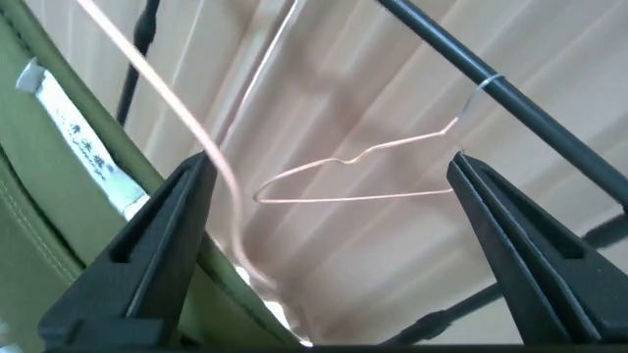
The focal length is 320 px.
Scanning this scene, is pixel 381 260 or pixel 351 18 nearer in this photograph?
pixel 351 18

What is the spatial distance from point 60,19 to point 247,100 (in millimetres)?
721

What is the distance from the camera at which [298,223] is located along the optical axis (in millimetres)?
1000

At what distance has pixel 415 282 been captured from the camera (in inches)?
35.81

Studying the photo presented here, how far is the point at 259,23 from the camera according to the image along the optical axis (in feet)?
2.379

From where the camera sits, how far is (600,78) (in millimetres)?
515

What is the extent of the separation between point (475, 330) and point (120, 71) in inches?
52.31

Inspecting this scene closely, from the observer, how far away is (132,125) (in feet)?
3.687

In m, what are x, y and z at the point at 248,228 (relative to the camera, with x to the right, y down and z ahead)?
(-0.228, 0.179, 1.119)

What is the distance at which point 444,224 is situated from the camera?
78.1cm

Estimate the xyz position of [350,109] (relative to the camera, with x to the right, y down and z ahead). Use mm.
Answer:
(86, -159, 739)

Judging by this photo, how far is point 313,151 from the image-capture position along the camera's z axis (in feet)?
2.759

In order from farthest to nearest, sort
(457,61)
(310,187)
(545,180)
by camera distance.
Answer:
(310,187)
(545,180)
(457,61)

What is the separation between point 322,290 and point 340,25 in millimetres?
848

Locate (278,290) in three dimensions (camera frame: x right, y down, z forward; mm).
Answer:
(-131, 416, 1172)

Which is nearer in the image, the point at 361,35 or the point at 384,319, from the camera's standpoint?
the point at 361,35

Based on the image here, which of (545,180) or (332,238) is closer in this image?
(545,180)

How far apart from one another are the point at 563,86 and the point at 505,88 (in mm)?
334

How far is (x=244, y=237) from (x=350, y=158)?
21.99 inches

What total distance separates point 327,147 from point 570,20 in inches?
20.42

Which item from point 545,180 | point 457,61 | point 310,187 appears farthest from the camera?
point 310,187

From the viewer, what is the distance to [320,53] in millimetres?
704

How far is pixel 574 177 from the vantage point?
60.5 centimetres
